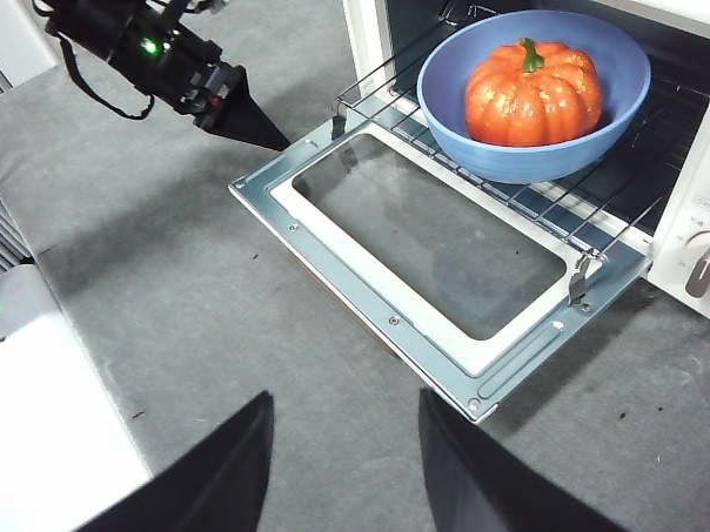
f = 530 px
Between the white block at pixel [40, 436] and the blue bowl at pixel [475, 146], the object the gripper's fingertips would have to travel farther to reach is the white block.
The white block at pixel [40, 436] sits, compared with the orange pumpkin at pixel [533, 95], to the left in the photo.
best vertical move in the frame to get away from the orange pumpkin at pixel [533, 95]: down
